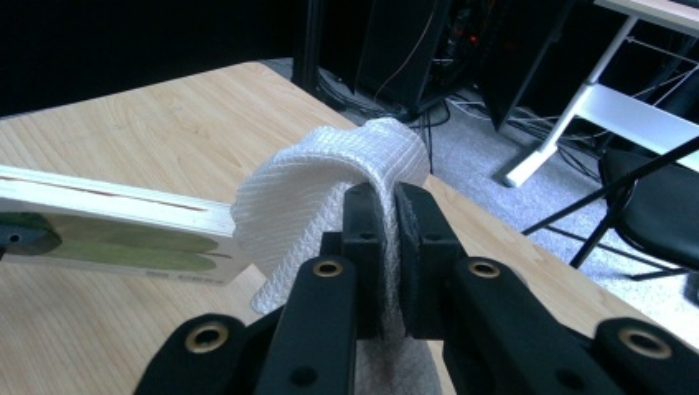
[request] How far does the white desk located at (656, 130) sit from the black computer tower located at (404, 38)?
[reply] ~108.1 cm.
